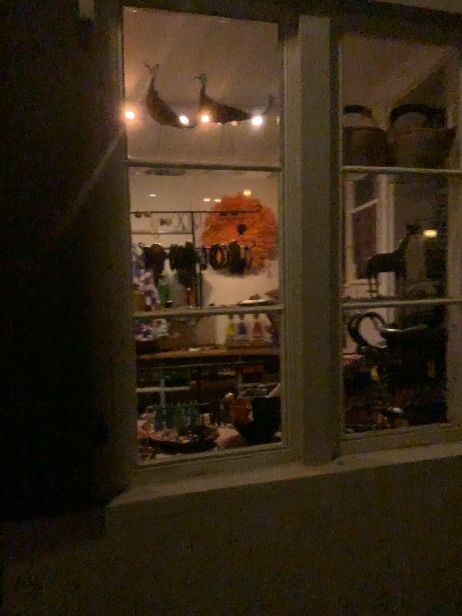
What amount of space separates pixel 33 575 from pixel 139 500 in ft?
1.13

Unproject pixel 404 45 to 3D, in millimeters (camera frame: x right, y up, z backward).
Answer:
(896, 1313, -2658)

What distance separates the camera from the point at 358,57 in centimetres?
268

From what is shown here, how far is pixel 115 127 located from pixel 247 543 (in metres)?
1.34

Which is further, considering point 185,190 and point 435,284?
point 185,190

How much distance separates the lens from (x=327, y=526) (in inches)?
67.6

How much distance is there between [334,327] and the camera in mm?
1782

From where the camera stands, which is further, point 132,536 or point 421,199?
point 421,199

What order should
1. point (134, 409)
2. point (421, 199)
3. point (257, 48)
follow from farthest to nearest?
point (421, 199)
point (257, 48)
point (134, 409)

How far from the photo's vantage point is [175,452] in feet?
5.63

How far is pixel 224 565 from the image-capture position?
1616 mm

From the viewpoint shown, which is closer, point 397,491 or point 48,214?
point 48,214

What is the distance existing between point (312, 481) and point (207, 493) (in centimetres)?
36

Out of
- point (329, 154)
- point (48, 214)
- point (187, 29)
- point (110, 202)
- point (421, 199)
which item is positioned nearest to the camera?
point (48, 214)

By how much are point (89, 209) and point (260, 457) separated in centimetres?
96

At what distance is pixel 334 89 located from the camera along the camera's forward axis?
1.75 meters

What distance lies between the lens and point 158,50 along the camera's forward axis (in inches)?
99.3

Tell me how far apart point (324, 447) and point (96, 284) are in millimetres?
938

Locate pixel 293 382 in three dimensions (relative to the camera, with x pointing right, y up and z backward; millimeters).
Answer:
(218, -279, -1771)

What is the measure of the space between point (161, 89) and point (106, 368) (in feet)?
6.71

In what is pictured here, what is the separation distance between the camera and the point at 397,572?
5.92 feet

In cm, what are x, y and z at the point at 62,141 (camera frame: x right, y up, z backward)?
(-45, 43, -139)

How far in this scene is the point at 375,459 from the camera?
1.77m
